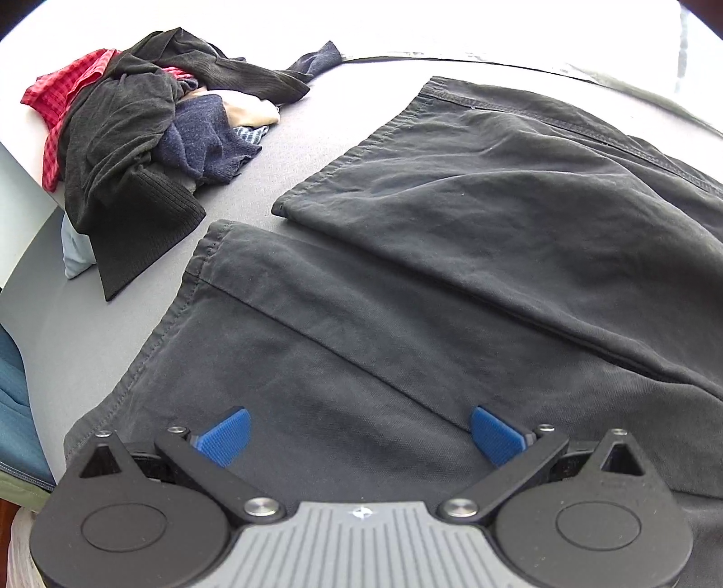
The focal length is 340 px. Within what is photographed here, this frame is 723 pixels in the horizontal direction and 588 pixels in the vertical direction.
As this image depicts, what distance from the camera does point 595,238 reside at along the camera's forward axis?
0.498ft

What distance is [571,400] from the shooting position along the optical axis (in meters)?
0.130

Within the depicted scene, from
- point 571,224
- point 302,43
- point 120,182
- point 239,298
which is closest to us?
point 571,224

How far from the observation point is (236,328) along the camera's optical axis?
0.204 metres

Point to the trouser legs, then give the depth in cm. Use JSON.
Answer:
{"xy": [452, 271], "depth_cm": 17.3}

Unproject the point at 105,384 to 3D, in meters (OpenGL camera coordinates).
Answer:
(-0.242, -0.052, -0.251)

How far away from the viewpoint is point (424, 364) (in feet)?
0.545

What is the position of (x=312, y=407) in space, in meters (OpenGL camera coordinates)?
(-0.025, -0.041, -0.172)

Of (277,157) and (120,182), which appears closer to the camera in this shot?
(120,182)

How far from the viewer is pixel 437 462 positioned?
0.467 feet

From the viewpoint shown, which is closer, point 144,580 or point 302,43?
point 144,580

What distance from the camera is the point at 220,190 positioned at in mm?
339

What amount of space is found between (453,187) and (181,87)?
1.236ft

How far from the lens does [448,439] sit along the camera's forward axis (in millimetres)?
147

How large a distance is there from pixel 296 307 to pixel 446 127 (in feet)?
0.735

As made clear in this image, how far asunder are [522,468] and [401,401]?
0.300ft

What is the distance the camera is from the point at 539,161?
0.638 feet

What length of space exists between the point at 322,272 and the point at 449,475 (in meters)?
0.136
